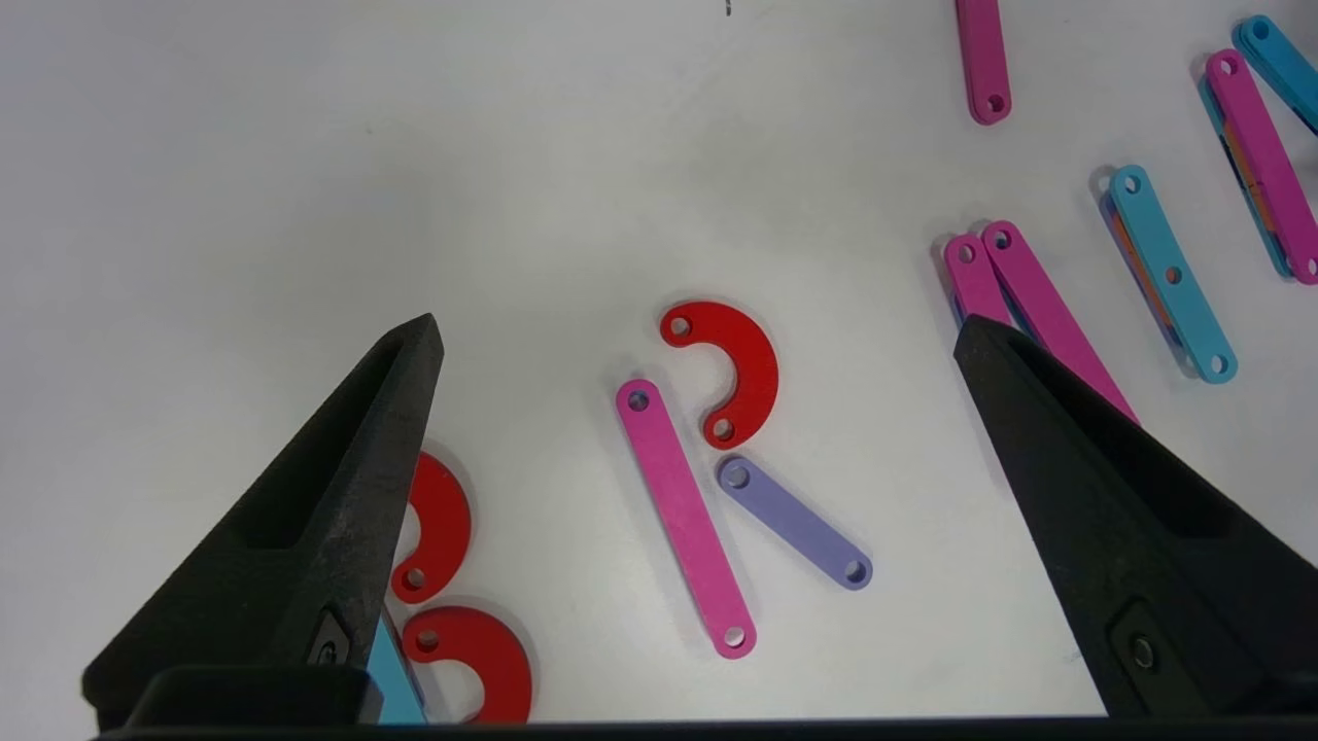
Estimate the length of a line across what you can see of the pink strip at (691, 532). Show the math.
Real size: about 13.1 cm
Edges: (630, 382), (741, 656)
Size in pixels = sqrt((741 - 630)^2 + (656 - 382)^2) = 296 px
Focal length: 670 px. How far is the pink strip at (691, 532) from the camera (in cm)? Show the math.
Distance from the camera = focal length * real size / size in pixels = 670 * 13.1 / 296 = 29.7 cm
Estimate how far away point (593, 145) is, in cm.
30.7
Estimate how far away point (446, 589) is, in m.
0.290
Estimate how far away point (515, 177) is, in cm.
30.2
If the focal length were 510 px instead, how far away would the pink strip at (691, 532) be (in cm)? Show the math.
Distance from the camera = focal length * real size / size in pixels = 510 * 13.1 / 296 = 22.6 cm
